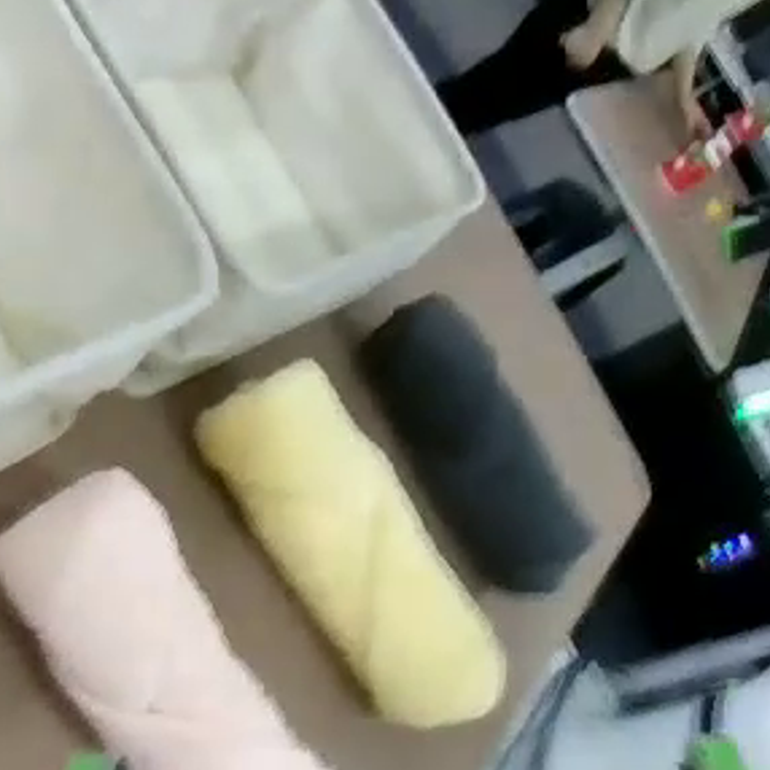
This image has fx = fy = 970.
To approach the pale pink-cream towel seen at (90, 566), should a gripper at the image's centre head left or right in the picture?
Left.
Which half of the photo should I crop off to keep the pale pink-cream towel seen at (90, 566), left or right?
Right.
